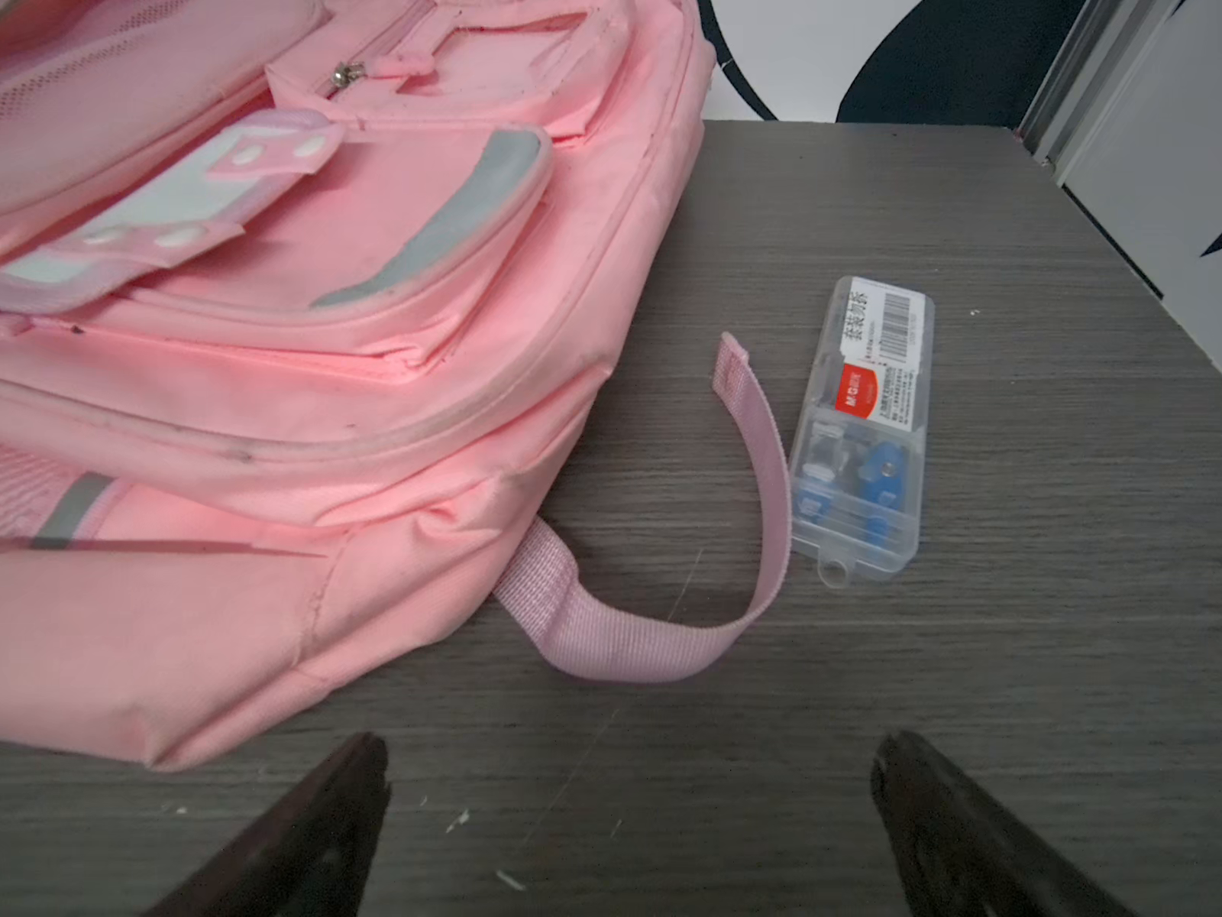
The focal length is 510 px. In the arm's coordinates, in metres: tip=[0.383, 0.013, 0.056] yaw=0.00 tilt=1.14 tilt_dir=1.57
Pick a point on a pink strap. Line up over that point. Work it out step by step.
Pink strap: pixel (606, 644)
Where the gripper would land: (635, 796)
Gap right in the picture ≈ -0.007 m
Gap up in the picture ≈ 0.031 m
Picture right, in the arm's axes = (cos(yaw), sin(yaw)) = (cos(0.00), sin(0.00)) = (1.000, 0.000)
Picture up, in the arm's axes = (-sin(yaw), cos(yaw)) = (0.000, 1.000)
Move = gap right * picture right + gap up * picture up = -0.007 * (1.000, 0.000) + 0.031 * (0.000, 1.000) = (-0.007, 0.031) m
Goal = tip + move = (0.383, 0.013) + (-0.007, 0.031) = (0.376, 0.044) m
Distance to move = sqrt((-0.007)^2 + 0.031^2) = 0.032 m
Already lined up (within 0.02 m)? 0.032 >= 0.02, so no
